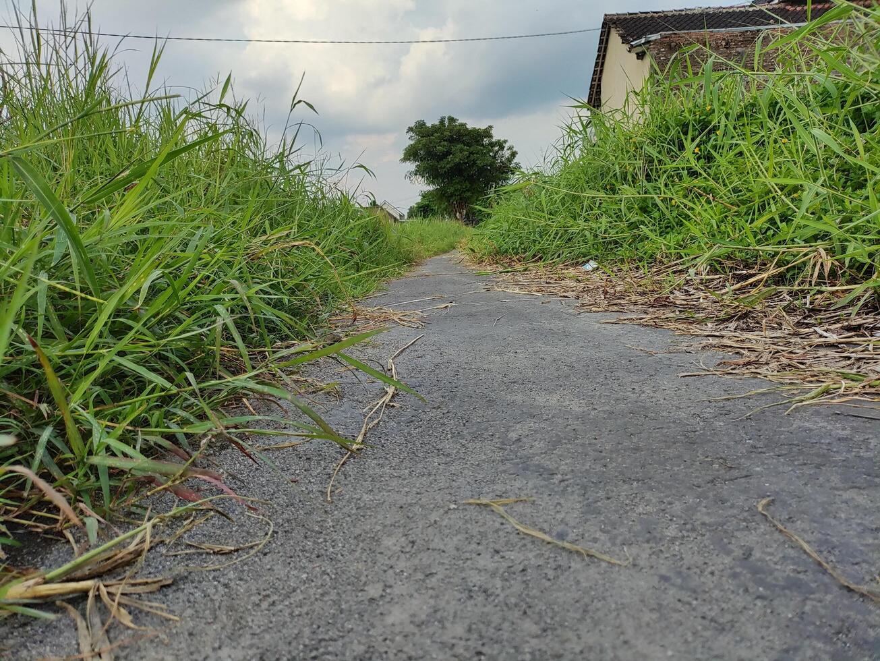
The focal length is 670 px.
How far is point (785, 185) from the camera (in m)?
1.074
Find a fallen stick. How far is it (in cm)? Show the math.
Position in the image: (369, 417)
Edges: (326, 498), (423, 332)
Apparent size = √((423 - 326)² + (498 - 332)²) = 192 px
Actual size ≈ 24.3 cm
Distance from the camera = focal length × actual size / apparent size = 670 × 24.3 / 192 = 84.8 cm
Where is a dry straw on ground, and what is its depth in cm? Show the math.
Position in the image: (539, 533)
Edges: (466, 500), (626, 565)
Apparent size = √((626 - 466)² + (565 - 500)²) = 173 px
Actual size ≈ 18.4 cm
Distance from the camera = focal length × actual size / apparent size = 670 × 18.4 / 173 = 71.3 cm
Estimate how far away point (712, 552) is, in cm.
70.3
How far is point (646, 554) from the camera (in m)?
0.704
